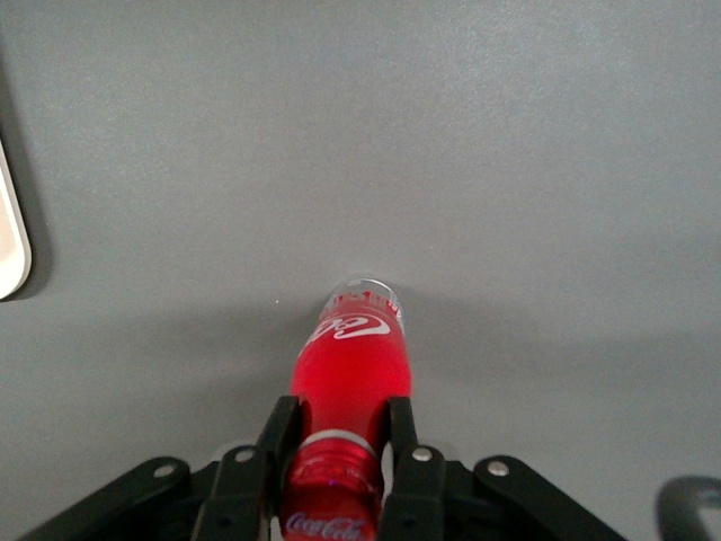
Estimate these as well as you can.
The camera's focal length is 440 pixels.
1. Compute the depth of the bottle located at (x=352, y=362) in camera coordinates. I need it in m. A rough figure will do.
0.16
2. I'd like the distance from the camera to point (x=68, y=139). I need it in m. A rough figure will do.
0.27
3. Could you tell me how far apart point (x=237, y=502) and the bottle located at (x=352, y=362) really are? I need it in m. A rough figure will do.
0.07
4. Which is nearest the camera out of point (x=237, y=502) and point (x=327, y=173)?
point (x=237, y=502)
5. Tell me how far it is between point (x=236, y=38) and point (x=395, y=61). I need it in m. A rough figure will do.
0.10
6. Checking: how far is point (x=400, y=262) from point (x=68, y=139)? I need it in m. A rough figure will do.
0.22
